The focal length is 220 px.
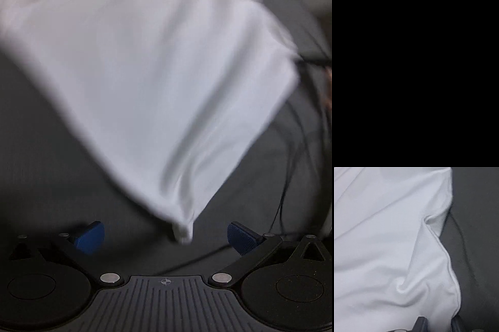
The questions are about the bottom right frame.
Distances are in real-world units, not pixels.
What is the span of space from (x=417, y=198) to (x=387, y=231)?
0.04 m

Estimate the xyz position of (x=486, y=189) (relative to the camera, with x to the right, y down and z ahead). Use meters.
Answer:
(0.062, -0.055, 0.189)

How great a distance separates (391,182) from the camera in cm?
22.9

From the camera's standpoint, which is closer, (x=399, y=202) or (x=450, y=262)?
(x=450, y=262)

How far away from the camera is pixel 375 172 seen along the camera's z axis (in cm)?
24.5

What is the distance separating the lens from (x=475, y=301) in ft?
0.49

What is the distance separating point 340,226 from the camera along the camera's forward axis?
0.23 m

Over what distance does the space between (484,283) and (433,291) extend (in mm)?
38

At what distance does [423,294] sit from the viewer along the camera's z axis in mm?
149

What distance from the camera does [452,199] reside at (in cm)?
19.7

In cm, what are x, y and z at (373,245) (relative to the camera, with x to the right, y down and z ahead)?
(-3.5, -0.3, 17.9)

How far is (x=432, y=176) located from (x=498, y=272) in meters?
0.11

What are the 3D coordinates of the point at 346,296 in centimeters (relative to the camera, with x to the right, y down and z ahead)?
(-6.0, 3.8, 17.7)

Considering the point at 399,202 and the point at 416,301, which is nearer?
the point at 416,301

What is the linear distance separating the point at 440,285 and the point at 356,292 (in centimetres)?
7.0

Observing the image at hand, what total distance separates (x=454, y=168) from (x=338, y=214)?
0.14 metres

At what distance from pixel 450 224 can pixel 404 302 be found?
78 millimetres

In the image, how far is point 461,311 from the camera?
0.492 feet

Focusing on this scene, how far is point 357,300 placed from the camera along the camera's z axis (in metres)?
0.17

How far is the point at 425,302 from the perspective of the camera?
0.481 ft
